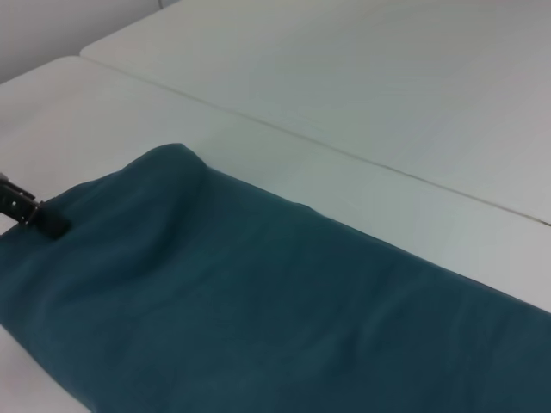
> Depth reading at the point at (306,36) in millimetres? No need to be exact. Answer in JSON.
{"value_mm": 703}
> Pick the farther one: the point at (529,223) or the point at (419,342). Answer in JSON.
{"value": "point at (529,223)"}
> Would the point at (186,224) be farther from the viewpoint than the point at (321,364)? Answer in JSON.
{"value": true}
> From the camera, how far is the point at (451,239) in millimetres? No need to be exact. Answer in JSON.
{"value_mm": 377}
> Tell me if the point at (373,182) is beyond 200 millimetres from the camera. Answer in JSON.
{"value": true}
